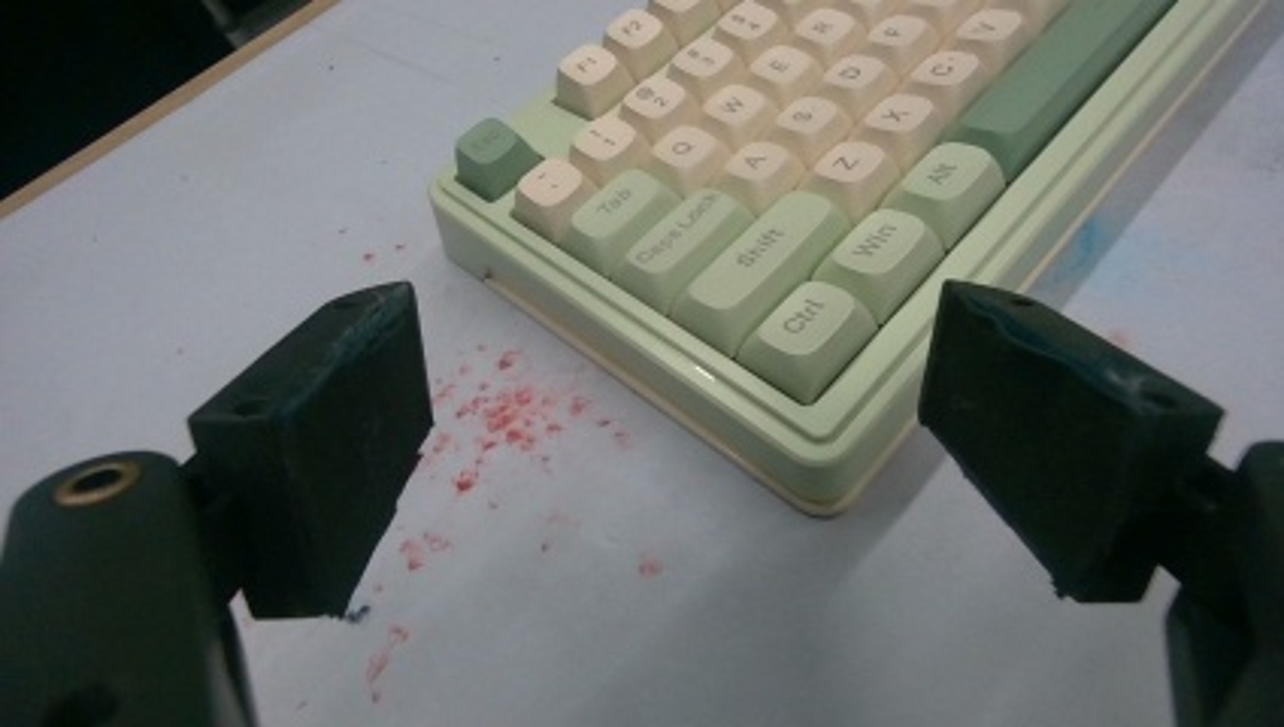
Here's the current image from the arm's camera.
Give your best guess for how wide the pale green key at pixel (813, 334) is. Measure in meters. 0.022m
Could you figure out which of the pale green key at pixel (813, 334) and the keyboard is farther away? the keyboard
